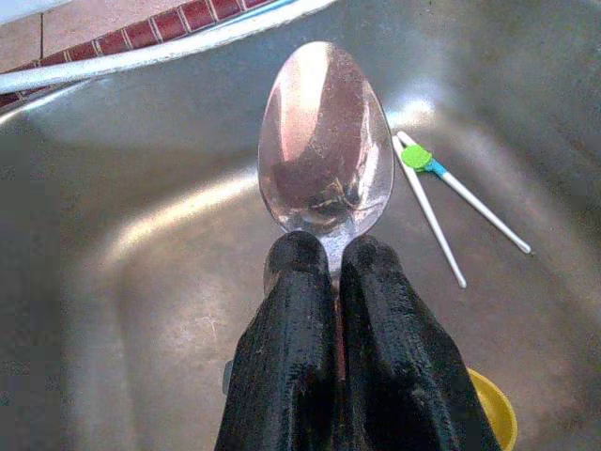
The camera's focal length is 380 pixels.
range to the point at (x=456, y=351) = 6.5 centimetres.
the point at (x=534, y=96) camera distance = 25.9 centimetres.
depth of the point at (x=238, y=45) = 23.2 centimetres.
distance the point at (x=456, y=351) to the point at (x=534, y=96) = 26.0 centimetres.
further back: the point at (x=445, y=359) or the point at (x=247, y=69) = The point at (x=247, y=69).
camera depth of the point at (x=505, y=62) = 26.5 centimetres.
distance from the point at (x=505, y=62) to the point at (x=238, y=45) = 18.6 centimetres.
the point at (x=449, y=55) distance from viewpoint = 28.3 centimetres.
